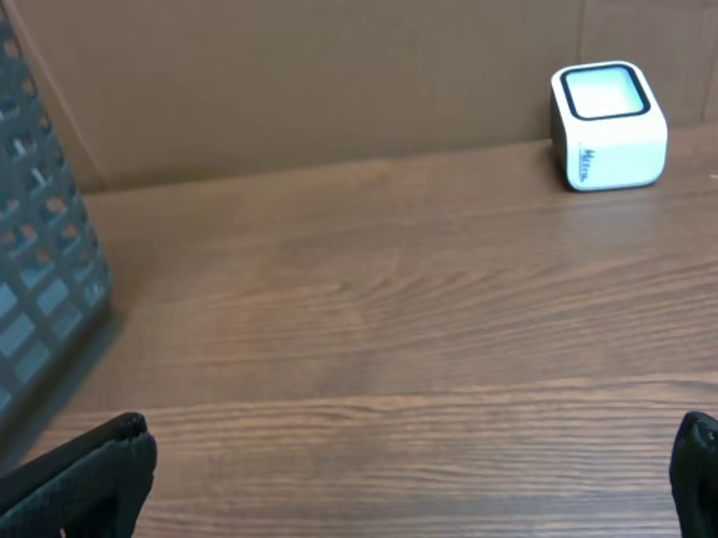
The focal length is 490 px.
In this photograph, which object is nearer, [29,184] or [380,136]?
[29,184]

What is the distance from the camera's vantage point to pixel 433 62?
0.56m

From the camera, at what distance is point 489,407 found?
28.4cm

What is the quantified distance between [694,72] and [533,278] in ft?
1.19

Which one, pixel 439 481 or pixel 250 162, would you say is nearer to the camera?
pixel 439 481

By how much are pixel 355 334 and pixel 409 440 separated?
0.335 ft

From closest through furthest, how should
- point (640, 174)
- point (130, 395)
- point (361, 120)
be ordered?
1. point (130, 395)
2. point (640, 174)
3. point (361, 120)

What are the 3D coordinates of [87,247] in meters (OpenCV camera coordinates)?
(-0.197, -0.016, 0.365)

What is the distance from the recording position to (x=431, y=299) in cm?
37.6

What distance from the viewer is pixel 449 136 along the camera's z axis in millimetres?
606

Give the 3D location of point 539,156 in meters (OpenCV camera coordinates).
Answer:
(0.207, -0.129, 0.544)

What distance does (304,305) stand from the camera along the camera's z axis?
399 mm

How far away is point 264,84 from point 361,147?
141 millimetres

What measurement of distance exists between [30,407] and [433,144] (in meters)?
0.49

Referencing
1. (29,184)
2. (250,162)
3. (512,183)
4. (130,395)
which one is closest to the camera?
(29,184)

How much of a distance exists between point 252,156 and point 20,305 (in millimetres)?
405

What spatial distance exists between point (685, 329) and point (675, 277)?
56 millimetres

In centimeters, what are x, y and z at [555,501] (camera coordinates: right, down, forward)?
(9.7, 11.4, 23.2)

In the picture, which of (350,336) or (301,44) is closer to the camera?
(350,336)

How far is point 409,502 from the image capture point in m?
0.25

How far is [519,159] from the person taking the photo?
1.801 ft

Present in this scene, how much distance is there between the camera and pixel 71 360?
1.225 ft

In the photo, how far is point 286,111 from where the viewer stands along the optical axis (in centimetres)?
62.3
